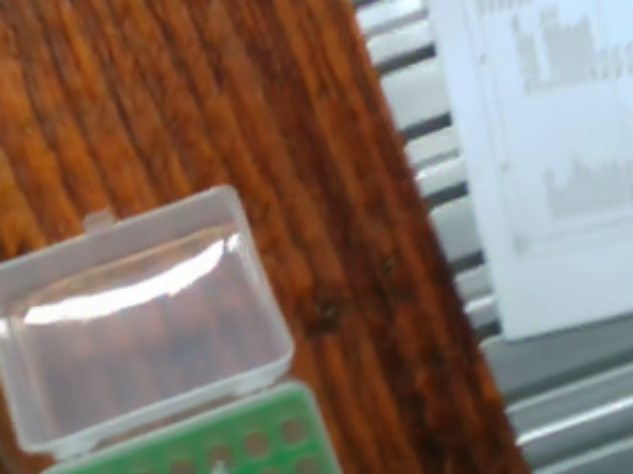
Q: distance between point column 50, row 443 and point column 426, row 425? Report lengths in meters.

I get 0.22 meters.

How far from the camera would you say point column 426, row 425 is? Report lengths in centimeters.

56 centimeters or so.

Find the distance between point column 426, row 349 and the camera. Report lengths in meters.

Looks like 0.56 meters.

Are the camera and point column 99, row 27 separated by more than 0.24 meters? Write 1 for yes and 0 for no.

1

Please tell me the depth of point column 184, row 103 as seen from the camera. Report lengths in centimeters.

Point column 184, row 103 sits about 55 centimeters away.

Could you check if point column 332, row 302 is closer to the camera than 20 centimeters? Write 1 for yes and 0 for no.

0

